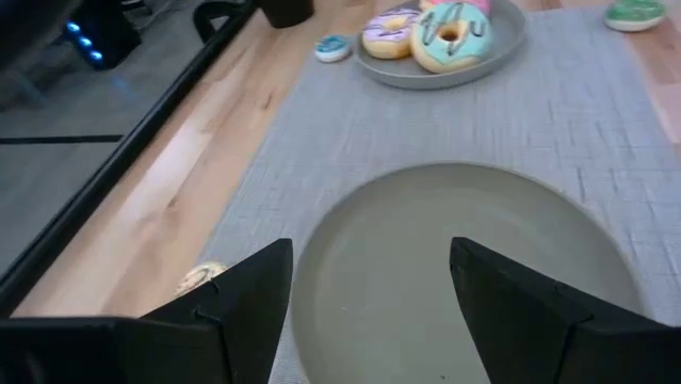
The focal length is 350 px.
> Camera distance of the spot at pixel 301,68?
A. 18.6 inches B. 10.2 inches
A.
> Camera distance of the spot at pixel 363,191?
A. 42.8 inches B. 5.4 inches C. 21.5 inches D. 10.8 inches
D.
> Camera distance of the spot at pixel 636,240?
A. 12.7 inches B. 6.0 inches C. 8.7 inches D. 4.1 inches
C.
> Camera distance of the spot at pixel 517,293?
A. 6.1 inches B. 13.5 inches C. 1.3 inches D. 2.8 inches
D.
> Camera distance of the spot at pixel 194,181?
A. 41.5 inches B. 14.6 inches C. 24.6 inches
B.
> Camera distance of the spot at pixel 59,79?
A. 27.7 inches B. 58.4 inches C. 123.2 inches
C.
